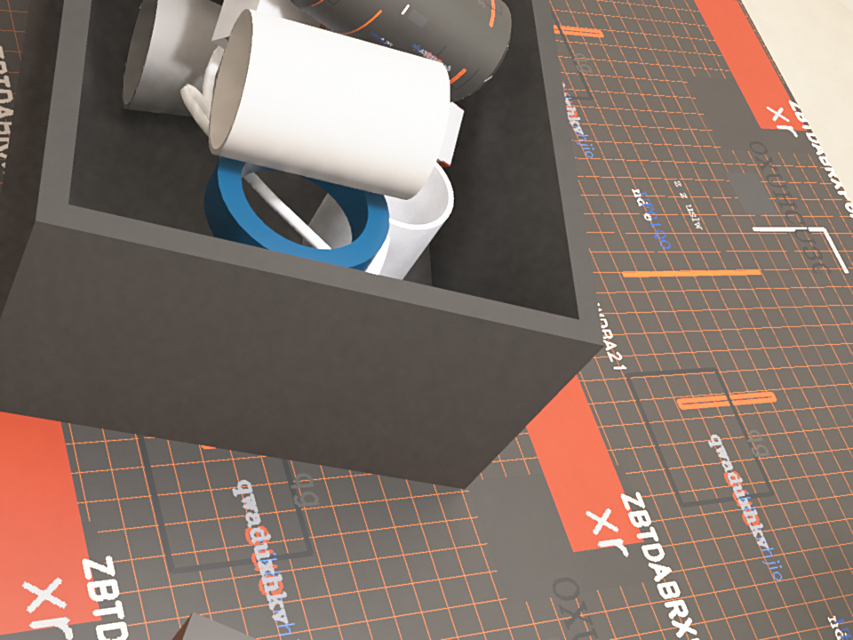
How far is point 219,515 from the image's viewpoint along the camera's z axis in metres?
0.782

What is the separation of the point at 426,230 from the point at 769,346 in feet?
1.119

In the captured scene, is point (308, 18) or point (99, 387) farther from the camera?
point (308, 18)

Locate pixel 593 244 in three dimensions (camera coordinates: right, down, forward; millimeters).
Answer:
(125, -57, 1043)

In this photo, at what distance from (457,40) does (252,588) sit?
33.6 cm

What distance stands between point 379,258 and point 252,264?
18.2 centimetres

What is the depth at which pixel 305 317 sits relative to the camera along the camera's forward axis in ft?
2.307

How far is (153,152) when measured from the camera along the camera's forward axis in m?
0.904

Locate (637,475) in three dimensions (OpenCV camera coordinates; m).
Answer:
(0.142, 0.104, 0.933)

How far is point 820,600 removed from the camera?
37.08 inches

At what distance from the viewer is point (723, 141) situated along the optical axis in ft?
3.894

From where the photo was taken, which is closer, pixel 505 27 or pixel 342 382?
pixel 342 382

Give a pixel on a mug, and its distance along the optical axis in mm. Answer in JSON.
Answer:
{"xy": [328, 107], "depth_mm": 723}

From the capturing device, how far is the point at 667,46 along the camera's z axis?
48.43 inches

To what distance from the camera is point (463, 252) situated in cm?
90.6

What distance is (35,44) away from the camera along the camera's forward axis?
0.825 meters

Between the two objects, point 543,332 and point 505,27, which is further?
point 505,27

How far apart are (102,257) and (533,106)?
1.022 ft
